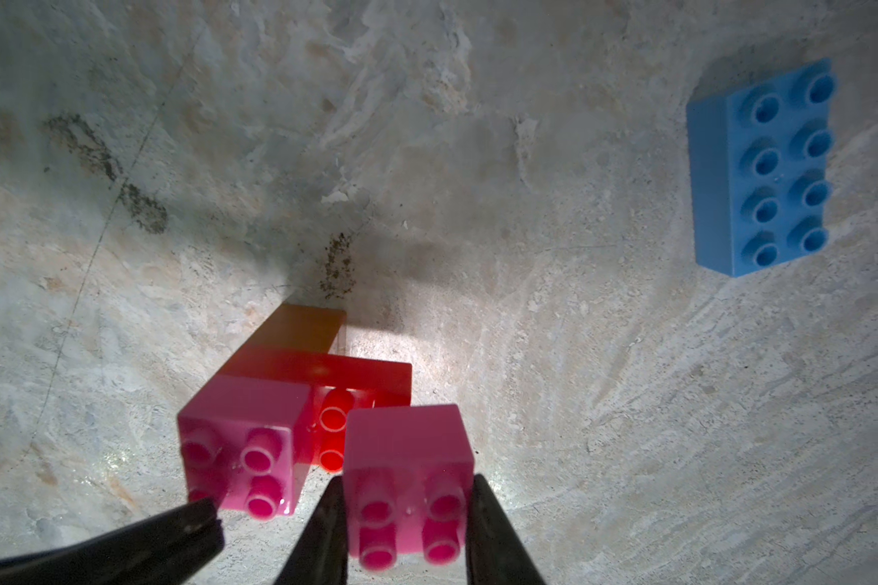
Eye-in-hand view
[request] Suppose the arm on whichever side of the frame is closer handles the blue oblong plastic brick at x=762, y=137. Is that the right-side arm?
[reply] yes
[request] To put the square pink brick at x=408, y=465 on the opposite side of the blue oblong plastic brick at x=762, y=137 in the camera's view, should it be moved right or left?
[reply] right
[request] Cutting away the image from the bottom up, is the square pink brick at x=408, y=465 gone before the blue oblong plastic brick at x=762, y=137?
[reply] yes
